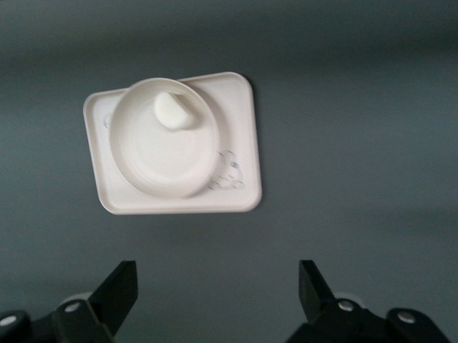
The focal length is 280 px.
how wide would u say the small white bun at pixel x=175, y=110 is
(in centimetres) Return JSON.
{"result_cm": 4.3}

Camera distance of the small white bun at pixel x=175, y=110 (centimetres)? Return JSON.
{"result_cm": 44.0}

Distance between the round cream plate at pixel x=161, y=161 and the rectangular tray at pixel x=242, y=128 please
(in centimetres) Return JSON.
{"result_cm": 15.3}

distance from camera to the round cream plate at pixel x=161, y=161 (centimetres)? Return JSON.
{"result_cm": 47.8}

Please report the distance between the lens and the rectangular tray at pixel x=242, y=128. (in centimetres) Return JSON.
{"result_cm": 43.5}

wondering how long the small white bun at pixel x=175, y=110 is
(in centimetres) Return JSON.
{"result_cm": 6.8}

